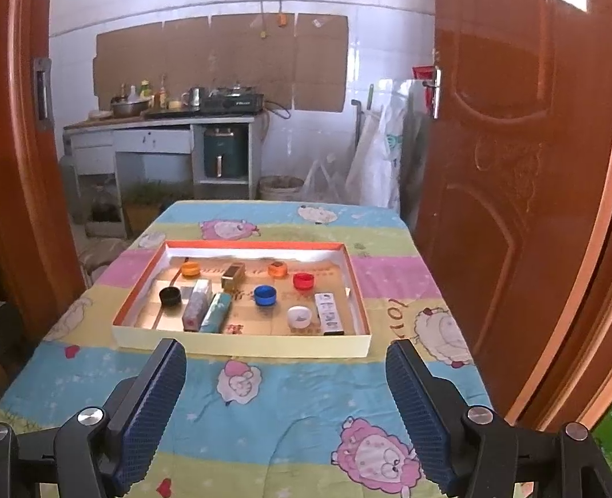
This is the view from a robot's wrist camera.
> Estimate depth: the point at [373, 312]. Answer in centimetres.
46.7 centimetres.
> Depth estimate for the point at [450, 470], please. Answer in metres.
0.064 metres.
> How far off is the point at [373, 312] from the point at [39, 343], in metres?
0.456 metres.
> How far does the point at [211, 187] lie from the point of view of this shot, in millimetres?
1983 millimetres.
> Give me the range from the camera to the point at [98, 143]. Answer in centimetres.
176.8 centimetres.
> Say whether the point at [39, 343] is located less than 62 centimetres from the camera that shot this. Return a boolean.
True
